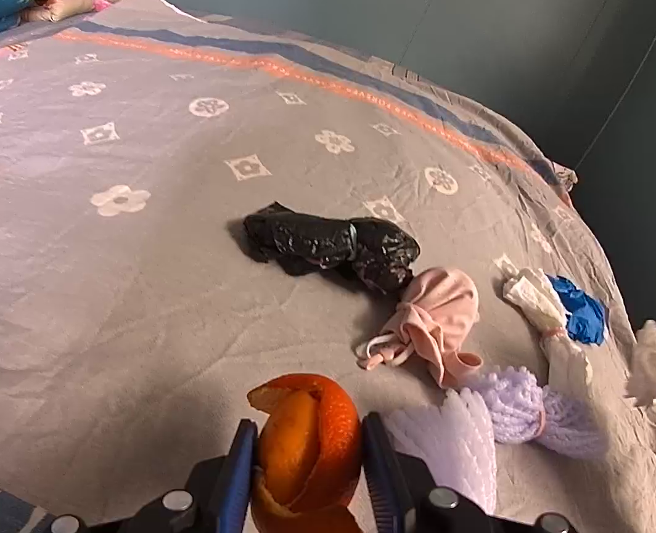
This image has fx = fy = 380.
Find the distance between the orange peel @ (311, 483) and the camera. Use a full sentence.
Seen from the camera, the orange peel @ (311, 483) lies at a depth of 9.6cm.
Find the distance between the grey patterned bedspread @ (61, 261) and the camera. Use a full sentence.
Seen from the camera, the grey patterned bedspread @ (61, 261) lies at a depth of 20.2cm.
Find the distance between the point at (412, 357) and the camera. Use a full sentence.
Seen from the camera, the point at (412, 357) lies at a depth of 24.2cm.
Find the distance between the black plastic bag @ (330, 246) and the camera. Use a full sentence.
Seen from the camera, the black plastic bag @ (330, 246) lies at a depth of 25.7cm.
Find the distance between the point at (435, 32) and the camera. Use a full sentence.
Seen from the camera, the point at (435, 32) lies at a depth of 128.1cm.
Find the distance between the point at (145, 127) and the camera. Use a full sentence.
Seen from the camera, the point at (145, 127) lies at a depth of 34.2cm.
